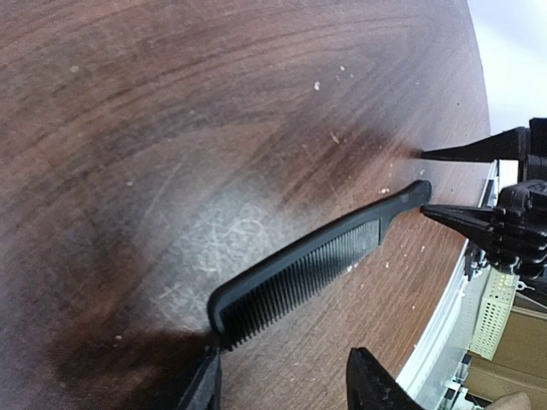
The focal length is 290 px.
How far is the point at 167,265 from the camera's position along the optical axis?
0.081 metres

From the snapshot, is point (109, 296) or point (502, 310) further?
point (502, 310)

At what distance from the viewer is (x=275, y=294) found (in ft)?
0.366

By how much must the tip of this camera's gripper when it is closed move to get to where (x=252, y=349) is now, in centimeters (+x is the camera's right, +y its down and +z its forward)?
(-1.3, 0.3, 1.5)

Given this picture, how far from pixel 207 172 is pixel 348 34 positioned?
3.97 inches

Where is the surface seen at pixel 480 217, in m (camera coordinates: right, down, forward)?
(0.138, 0.003, 0.166)

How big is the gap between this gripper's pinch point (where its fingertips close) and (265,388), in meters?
0.038

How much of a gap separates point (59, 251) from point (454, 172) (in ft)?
1.029

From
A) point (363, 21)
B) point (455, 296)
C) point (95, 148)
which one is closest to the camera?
point (95, 148)

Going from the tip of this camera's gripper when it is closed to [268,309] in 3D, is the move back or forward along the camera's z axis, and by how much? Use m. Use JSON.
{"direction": "forward", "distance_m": 0.018}

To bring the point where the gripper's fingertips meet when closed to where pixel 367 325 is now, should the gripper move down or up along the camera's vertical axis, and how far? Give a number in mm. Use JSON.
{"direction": "down", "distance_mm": 20}

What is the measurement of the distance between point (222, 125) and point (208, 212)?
0.028 metres

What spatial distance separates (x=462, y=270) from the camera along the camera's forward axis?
0.353 m

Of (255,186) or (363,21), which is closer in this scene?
(255,186)

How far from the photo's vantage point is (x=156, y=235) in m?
0.078

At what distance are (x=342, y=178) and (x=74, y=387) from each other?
13.4 centimetres

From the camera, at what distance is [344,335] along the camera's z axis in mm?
153

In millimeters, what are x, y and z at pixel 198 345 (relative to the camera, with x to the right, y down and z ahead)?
(-29, 46, 91)

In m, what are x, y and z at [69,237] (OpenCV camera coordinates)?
(-0.055, 0.006, 0.061)

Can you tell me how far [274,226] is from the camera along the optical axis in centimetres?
10.7

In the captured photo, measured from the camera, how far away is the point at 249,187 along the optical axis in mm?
97

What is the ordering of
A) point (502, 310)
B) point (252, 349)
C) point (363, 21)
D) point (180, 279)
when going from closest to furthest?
point (180, 279), point (252, 349), point (363, 21), point (502, 310)

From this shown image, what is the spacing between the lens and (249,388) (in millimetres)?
110

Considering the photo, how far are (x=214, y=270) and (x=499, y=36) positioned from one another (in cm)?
55.8

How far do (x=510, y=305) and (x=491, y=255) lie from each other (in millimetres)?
663

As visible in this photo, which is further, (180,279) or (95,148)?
(180,279)

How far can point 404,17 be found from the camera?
6.29 inches
